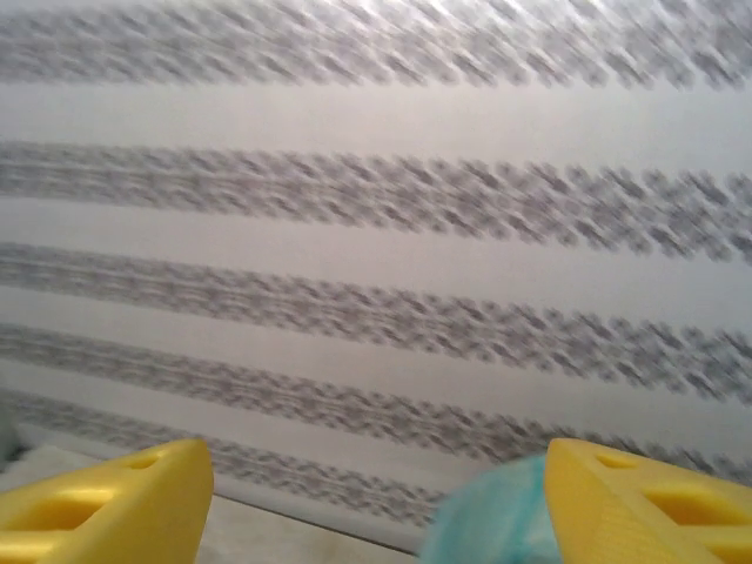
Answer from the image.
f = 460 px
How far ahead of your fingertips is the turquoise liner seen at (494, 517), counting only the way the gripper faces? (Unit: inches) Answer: 6.7 in from the fingertips.
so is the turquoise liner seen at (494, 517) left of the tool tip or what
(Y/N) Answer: N
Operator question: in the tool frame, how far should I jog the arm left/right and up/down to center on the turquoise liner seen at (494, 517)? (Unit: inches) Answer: Shift 3.5 in right and 9.4 in down.
